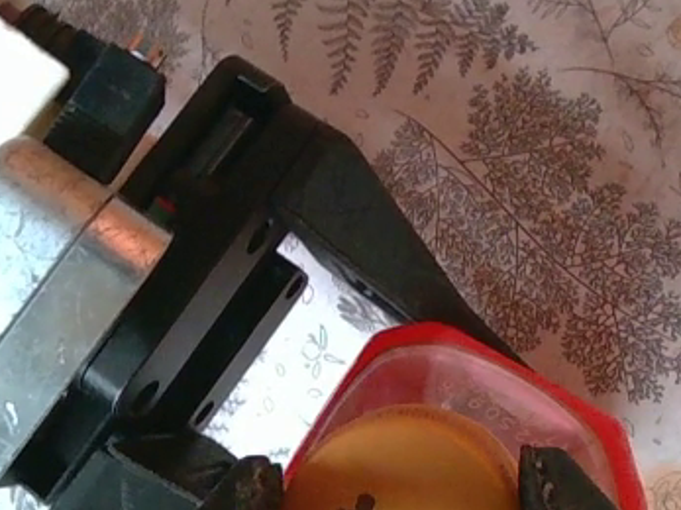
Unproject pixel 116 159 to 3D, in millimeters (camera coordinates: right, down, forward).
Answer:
(-29, -12, 100)

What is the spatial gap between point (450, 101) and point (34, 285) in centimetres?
25.8

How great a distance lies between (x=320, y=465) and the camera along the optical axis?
0.09m

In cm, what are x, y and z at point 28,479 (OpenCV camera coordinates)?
(-6.2, 4.5, 15.7)

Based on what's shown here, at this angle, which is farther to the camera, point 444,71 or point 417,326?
point 444,71

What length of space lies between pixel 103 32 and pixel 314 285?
0.552ft

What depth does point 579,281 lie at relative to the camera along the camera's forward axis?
0.979 feet

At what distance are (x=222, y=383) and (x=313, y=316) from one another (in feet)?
0.43

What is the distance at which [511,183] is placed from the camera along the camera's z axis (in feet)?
1.02

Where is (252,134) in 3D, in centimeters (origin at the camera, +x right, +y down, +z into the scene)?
(-1.8, -2.5, 15.9)

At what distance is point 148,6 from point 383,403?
0.963 ft

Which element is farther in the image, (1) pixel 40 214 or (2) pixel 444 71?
(2) pixel 444 71

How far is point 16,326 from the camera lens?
0.09 metres

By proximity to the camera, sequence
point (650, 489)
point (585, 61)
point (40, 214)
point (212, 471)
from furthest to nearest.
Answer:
point (585, 61) > point (650, 489) > point (212, 471) > point (40, 214)

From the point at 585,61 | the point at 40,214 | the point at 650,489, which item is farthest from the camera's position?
the point at 585,61

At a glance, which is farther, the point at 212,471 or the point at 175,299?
the point at 212,471

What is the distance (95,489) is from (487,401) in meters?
0.07

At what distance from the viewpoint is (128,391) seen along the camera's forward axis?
0.15 meters

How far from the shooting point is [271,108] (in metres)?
0.16

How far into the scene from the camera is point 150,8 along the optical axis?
1.219 ft

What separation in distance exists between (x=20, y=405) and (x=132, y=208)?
26 millimetres

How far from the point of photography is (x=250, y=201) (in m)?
0.15

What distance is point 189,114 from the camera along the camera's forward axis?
0.513 ft
